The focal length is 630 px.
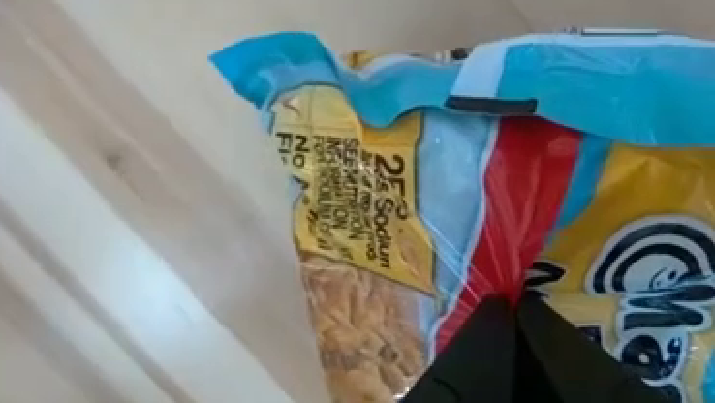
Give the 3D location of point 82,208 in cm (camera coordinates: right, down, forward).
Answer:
(-8.6, 0.2, 21.3)

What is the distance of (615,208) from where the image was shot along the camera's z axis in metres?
0.095

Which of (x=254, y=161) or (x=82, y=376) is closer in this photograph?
(x=254, y=161)

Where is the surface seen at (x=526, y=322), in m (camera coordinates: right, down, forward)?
(0.025, 0.018, 0.089)

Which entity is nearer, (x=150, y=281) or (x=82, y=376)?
(x=150, y=281)

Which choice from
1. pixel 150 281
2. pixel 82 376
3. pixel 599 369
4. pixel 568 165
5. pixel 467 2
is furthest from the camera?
pixel 82 376

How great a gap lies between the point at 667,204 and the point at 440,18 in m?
0.073

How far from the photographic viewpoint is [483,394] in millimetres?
67

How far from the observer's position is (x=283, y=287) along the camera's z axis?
19.2 cm

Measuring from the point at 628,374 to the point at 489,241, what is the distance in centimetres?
3.5

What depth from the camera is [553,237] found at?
98 mm

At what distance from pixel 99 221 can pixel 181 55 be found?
67mm

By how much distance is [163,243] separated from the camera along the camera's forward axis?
20.4 centimetres

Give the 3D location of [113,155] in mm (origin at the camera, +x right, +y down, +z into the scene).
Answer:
(-72, -13, 200)

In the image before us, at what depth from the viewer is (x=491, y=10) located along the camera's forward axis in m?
0.139

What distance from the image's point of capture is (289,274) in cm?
18.9

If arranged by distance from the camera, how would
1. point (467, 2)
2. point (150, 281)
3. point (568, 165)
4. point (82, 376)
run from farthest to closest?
1. point (82, 376)
2. point (150, 281)
3. point (467, 2)
4. point (568, 165)

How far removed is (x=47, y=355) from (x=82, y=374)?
16 millimetres

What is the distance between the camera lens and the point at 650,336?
0.330ft

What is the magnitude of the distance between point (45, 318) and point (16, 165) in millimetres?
58

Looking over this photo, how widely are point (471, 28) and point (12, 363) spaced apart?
0.221m

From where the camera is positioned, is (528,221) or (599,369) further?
(528,221)

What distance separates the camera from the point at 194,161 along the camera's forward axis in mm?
188
